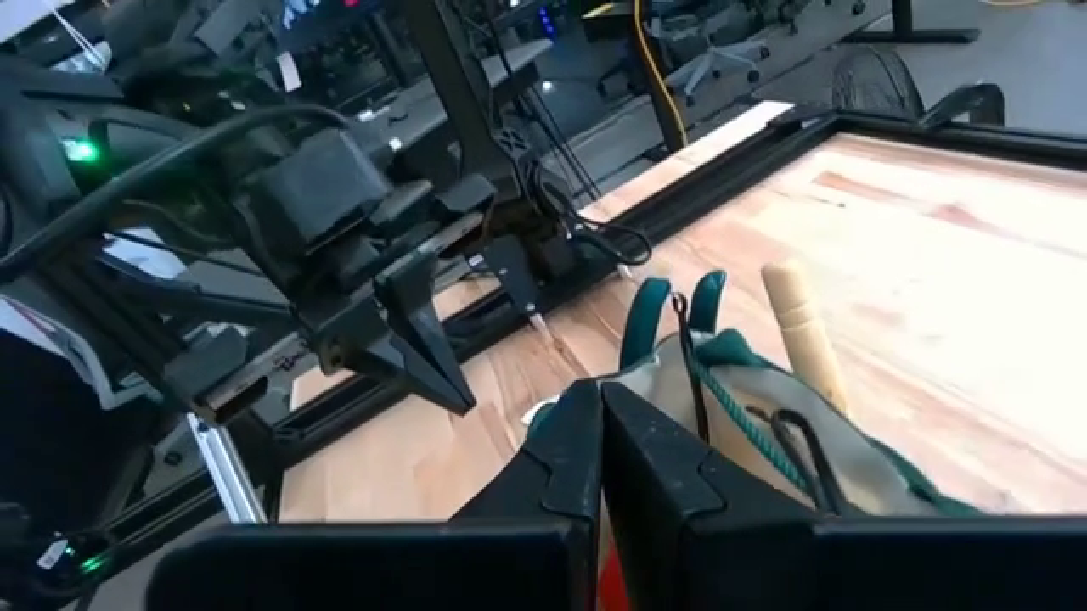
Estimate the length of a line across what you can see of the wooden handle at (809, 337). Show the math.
Real size ≈ 1.7 cm
Edge pixels: (784, 346), (826, 332)
Apparent size = √((826 − 784)² + (346 − 332)²) = 44 px
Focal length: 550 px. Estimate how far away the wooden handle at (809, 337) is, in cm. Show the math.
Distance = focal length × real size / apparent size = 550 × 1.7 / 44 = 21.2 cm
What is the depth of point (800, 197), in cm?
56.7
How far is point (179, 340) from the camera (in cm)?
49.5
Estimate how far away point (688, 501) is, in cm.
6.1
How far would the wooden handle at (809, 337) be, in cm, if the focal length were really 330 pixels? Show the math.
Distance = focal length × real size / apparent size = 330 × 1.7 / 44 = 12.8 cm
